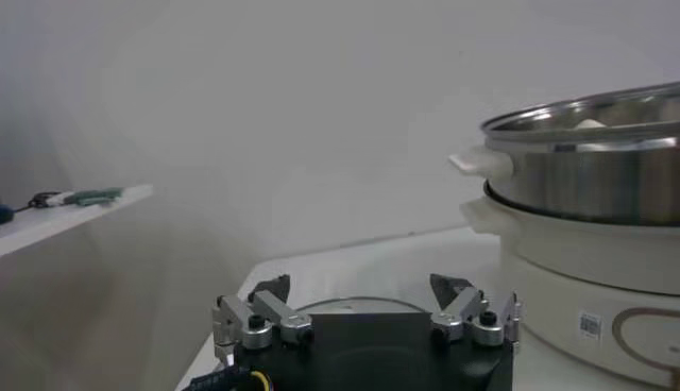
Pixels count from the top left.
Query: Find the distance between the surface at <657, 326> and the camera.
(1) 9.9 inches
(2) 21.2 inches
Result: (1) 9.9 inches
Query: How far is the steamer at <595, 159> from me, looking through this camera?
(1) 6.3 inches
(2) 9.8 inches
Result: (2) 9.8 inches
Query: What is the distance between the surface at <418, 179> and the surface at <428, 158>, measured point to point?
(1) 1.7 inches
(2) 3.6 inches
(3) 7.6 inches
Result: (1) 1.7 inches
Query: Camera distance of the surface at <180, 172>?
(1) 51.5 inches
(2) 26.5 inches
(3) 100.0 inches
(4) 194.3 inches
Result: (2) 26.5 inches
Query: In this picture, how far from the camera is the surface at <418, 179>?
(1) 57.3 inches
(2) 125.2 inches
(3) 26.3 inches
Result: (3) 26.3 inches
